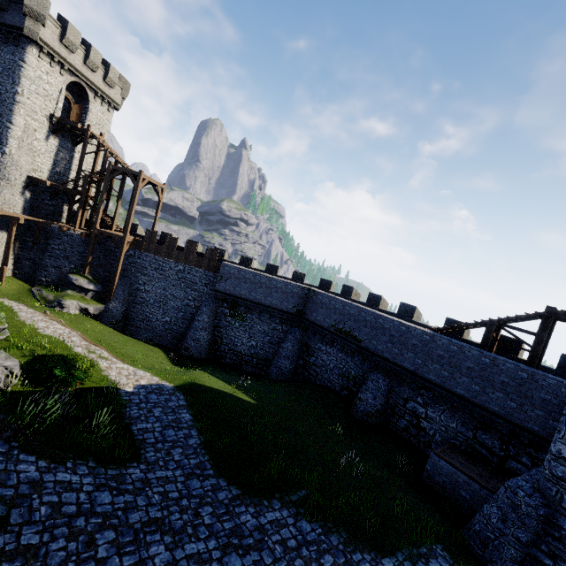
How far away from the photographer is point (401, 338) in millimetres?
17734

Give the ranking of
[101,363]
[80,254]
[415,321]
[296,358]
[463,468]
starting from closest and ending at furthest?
[463,468] → [101,363] → [415,321] → [296,358] → [80,254]

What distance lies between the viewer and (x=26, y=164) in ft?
81.0

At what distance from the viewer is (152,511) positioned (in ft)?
26.6

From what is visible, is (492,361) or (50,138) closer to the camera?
(492,361)

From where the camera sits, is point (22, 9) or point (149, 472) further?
point (22, 9)

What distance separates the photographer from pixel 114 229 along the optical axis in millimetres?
30266

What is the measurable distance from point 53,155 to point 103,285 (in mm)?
13528

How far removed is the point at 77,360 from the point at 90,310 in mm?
11557

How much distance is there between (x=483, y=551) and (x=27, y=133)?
3942 cm

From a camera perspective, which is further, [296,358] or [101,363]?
[296,358]

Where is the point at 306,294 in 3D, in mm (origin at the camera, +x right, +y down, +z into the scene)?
(2030, 958, 24516)

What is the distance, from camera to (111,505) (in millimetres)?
7727

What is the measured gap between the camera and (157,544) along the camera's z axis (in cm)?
727

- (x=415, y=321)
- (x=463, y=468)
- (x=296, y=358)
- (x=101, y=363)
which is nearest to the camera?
(x=463, y=468)

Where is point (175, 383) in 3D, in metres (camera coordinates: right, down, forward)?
(-6.03, 5.63, 15.88)

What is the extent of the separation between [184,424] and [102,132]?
3396 cm

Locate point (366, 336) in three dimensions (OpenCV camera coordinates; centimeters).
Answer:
(578, 370, 1958)

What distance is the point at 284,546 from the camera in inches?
332

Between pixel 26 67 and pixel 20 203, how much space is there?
10.9 meters

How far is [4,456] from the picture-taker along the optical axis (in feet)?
23.9

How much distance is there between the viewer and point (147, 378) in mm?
15414

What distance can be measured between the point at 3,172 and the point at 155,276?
14505mm
